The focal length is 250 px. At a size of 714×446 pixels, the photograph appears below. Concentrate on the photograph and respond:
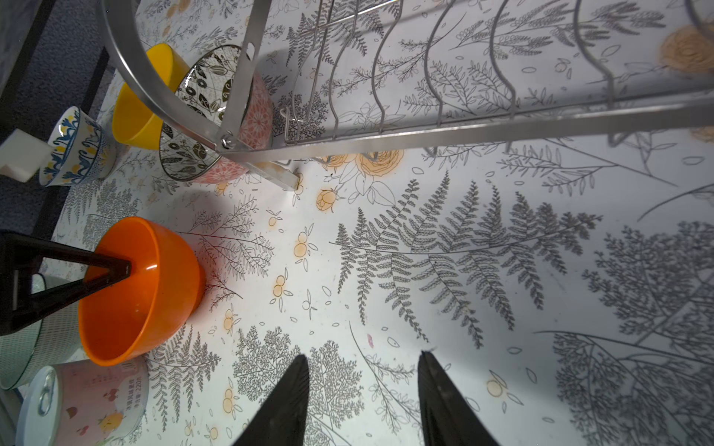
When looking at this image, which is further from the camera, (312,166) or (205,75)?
(205,75)

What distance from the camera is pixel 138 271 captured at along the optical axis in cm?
24.8

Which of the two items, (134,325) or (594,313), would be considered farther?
(134,325)

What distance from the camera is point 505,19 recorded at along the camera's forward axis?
6.85 inches

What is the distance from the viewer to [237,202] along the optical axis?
25.4 cm

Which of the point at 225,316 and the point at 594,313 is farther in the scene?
the point at 225,316

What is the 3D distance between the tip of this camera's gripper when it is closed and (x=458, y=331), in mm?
76

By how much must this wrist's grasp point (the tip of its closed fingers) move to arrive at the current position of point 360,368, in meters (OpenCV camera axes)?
(0.000, 0.038, 0.070)

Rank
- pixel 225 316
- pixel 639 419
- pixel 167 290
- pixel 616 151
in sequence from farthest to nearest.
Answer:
pixel 225 316
pixel 167 290
pixel 616 151
pixel 639 419

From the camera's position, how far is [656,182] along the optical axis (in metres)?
0.123

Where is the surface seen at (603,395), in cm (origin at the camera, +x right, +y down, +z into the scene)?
(11.2, 7.4, 11.5)

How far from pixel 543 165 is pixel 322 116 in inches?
6.85

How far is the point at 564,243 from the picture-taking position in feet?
0.438

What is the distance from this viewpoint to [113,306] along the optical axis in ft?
0.776

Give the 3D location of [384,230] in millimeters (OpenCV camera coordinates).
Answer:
(17, 4, 179)

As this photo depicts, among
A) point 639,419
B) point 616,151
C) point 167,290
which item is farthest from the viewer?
point 167,290

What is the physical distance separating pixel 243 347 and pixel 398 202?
0.172 metres

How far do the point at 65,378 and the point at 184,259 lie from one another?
0.133 m

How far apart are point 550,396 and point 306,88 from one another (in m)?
0.280

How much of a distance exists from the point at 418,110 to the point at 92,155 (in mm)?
471

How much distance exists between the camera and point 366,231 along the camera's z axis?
0.185m

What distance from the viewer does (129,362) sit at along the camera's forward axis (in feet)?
0.822

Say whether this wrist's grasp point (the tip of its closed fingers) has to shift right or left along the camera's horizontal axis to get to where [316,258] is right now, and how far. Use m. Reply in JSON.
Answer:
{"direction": "left", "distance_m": 0.036}

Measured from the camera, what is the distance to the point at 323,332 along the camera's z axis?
7.17 inches

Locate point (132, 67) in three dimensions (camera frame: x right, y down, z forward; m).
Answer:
(-0.114, -0.074, 0.125)

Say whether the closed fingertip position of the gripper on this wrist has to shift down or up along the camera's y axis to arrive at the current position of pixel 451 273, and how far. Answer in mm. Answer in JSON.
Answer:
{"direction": "up", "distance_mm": 23}

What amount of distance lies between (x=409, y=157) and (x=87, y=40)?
71.3 centimetres
